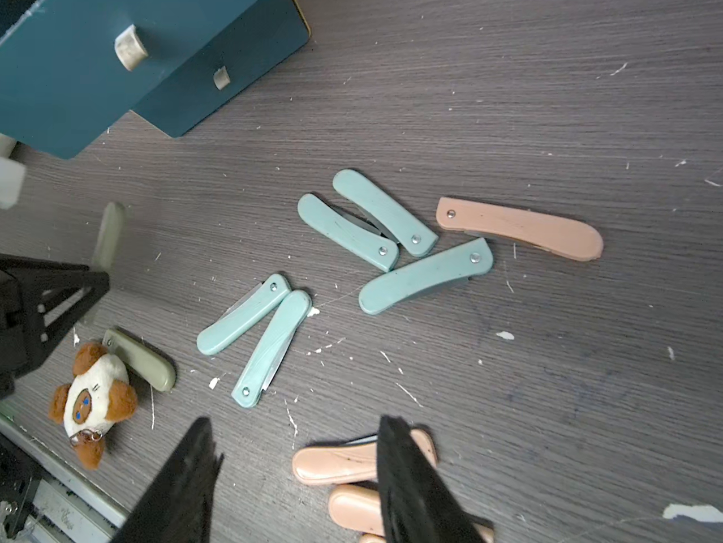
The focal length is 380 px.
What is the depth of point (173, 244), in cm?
39.8
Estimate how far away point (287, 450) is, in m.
0.29
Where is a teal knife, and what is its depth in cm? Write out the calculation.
Position in the image: (265, 296)
Edges: (200, 350), (285, 280)
Apparent size = √((285 - 200)² + (350 - 280)²) = 110 px
Actual size ≈ 9.8 cm
Distance = focal length × actual size / apparent size = 380 × 9.8 / 110 = 33.9 cm
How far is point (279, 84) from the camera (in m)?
0.40
